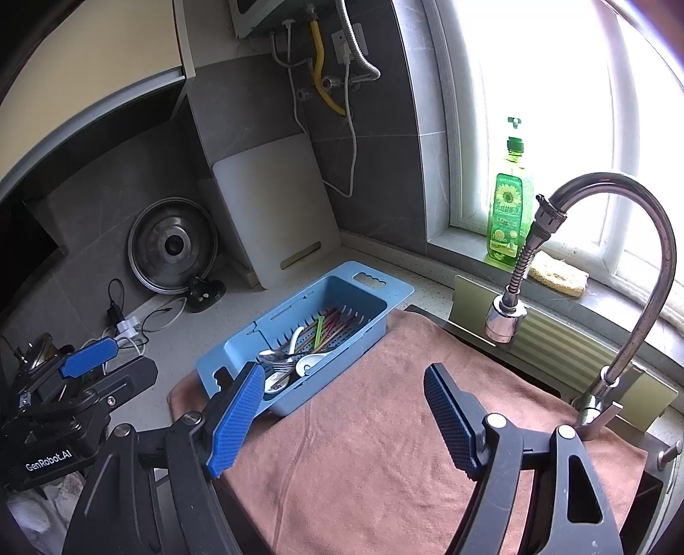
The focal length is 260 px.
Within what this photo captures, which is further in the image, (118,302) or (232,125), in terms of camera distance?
(118,302)

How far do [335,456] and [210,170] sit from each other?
0.628 meters

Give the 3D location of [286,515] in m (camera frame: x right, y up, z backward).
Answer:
(-0.072, -0.276, -0.242)

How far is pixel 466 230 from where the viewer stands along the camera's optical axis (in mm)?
577

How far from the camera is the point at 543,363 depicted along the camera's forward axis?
34.2cm

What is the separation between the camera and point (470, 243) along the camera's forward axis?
535mm

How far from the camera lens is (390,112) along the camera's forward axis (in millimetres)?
422

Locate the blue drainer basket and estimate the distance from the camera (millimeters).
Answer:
(363, 281), 511 millimeters

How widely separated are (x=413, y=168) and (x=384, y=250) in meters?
0.242

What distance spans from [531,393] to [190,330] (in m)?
0.753

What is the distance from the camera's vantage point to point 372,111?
448mm

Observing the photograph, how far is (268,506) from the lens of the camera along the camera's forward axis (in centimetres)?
25.4

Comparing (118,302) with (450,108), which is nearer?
(450,108)

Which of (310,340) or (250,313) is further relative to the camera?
(250,313)

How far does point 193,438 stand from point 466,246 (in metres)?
0.584

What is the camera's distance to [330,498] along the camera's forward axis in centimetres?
25.5

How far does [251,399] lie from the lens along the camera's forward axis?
9.7cm

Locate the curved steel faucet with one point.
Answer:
(667,269)

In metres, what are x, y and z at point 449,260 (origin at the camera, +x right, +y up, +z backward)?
(0.231, 0.079, -0.543)
